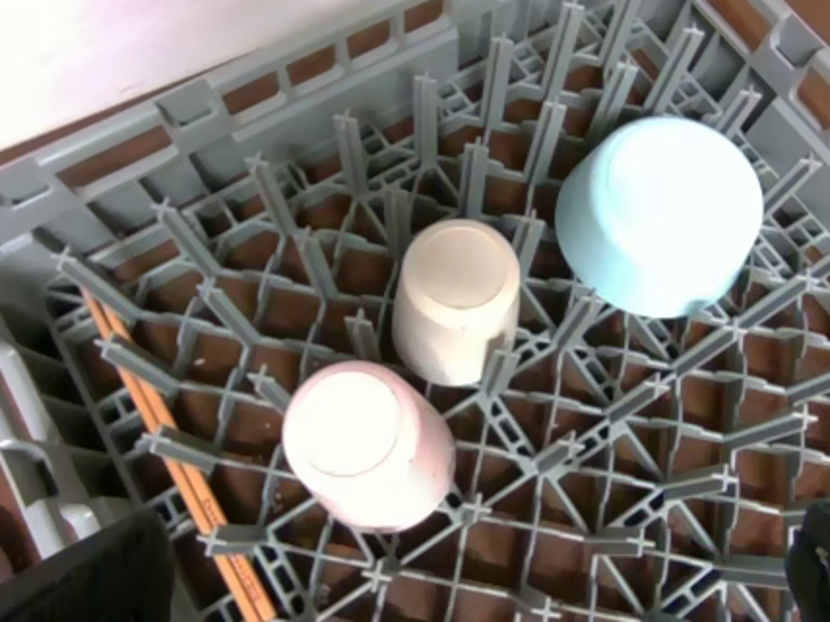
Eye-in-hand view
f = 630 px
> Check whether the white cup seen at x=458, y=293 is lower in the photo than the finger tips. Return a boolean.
False.
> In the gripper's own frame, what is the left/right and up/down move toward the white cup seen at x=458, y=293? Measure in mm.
Shift 8 mm left and 36 mm down.
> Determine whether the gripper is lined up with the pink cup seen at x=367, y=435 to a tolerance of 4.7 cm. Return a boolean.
false
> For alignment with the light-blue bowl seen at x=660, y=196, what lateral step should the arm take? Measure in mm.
99 mm right, roughly.
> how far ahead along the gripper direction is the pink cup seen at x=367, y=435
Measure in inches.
About 5.5 in along the axis.
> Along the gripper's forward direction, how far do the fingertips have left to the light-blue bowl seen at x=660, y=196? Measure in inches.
10.4 in forward.
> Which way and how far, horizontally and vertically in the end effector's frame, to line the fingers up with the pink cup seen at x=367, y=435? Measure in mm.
Move the gripper 43 mm left and 71 mm down.
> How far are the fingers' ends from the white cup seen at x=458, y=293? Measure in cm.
That's about 21.1 cm.
